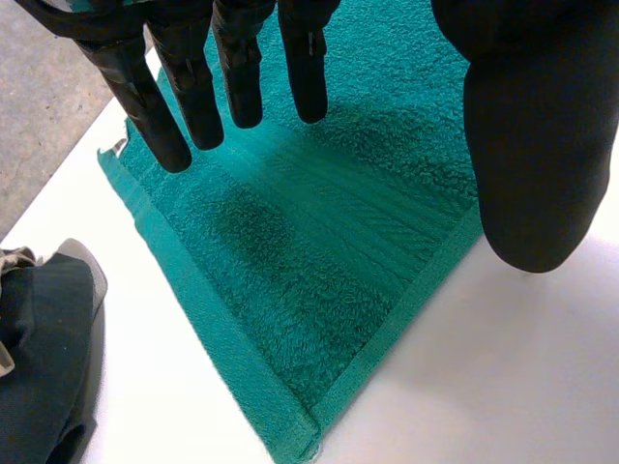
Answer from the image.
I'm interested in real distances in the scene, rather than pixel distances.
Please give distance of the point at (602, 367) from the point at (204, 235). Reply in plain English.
168 millimetres
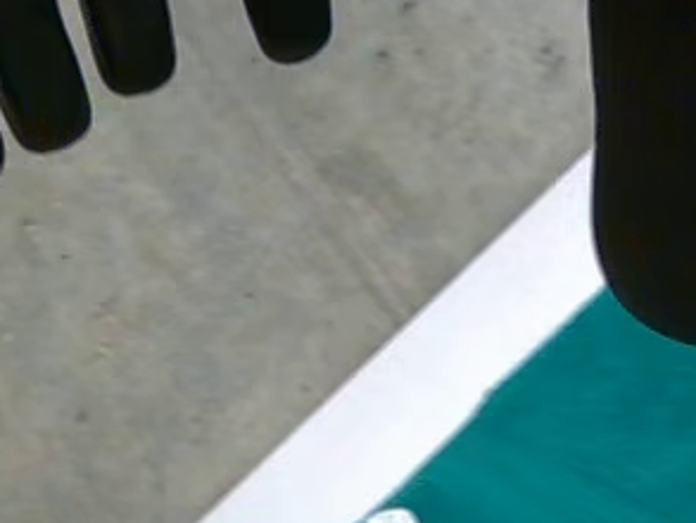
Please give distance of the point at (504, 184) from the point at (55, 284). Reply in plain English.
326 millimetres
